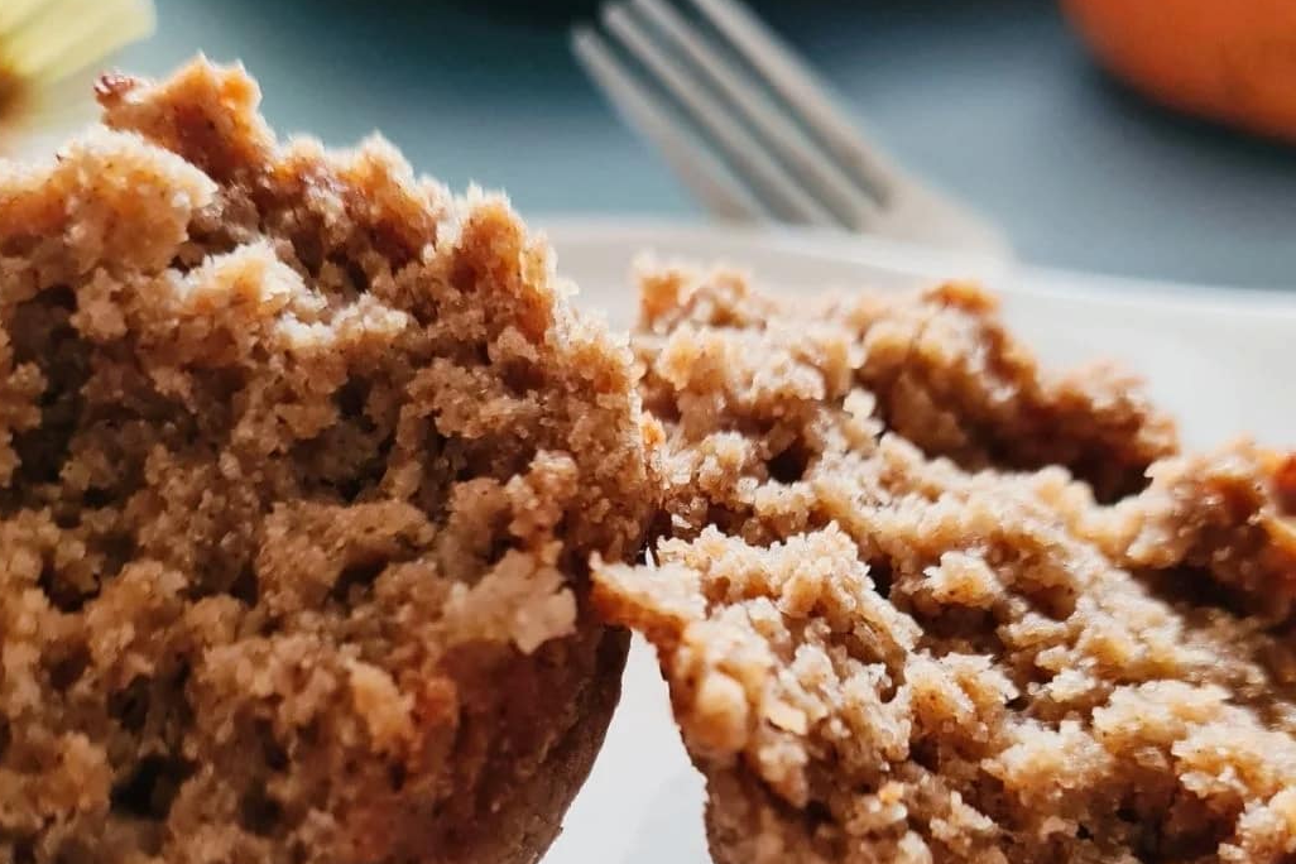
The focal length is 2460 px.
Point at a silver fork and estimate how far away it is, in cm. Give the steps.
Position in the image: (753, 119)
Edge pixels: (601, 13), (1002, 255)
Apparent span = sqrt((1002 - 601)^2 + (255 - 13)^2) = 468 px
Actual span ≈ 5.2 cm
Depth = focal length * actual span / apparent span = 2460 * 5.2 / 468 = 27.3 cm
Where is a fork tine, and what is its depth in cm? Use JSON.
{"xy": [758, 109], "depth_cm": 27.4}
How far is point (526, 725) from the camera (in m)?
0.176
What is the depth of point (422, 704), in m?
0.172
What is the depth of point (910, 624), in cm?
18.5
